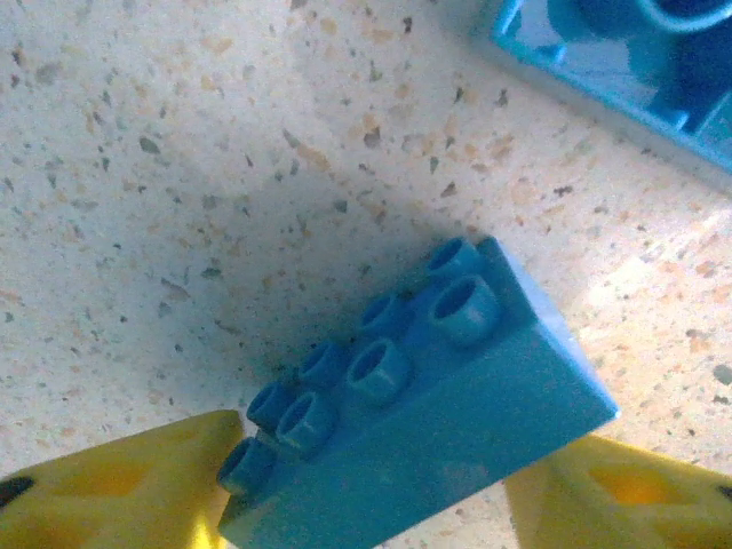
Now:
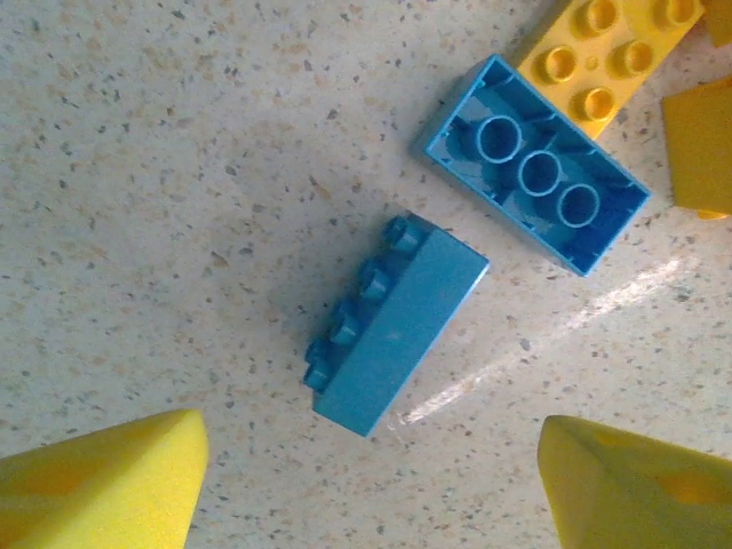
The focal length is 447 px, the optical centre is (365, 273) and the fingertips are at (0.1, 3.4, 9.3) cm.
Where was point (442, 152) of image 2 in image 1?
[538, 33]
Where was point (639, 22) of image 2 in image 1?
out of view
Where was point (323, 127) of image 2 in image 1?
[286, 30]
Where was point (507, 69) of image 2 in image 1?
out of view
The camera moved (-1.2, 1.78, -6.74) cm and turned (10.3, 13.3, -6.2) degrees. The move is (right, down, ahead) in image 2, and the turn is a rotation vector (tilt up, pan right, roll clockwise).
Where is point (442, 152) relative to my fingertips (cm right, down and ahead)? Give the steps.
Match in image 1: (538, 33)
Lens distortion: small
Corrected for the turn = (538, 33) rotated by (-10.3, -13.3, 6.2) degrees = (436, 151)
Disparity in x = 436 - 442 = -6 px, too small to triangulate
Depth by eye ≈ 13.1 cm
Right of the camera = (x - centre x) * depth / focal length = (442 - 365) * 13.1 / 447 = 2.3 cm
Down from the camera = (y - centre y) * depth / focal length = (152 - 273) * 13.1 / 447 = -3.5 cm
From the fingertips = (right, down, depth) - fingertips = (2.3, -3.5, 13.1) - (0.1, 3.4, 9.3) = (2.2, -6.9, 3.8) cm
Between the fingers? no
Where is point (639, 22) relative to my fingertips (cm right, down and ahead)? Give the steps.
Match in image 1: out of view, so can't triangulate
Depth by eye ≈ 12.1 cm
Right of the camera = (x - centre x) * depth / focal length = (639 - 365) * 12.1 / 447 = 7.4 cm
Down from the camera = (y - centre y) * depth / focal length = (22 - 273) * 12.1 / 447 = -6.8 cm
From the fingertips = (right, down, depth) - fingertips = (7.4, -6.8, 12.1) - (0.1, 3.4, 9.3) = (7.3, -10.2, 2.8) cm
Between the fingers? no
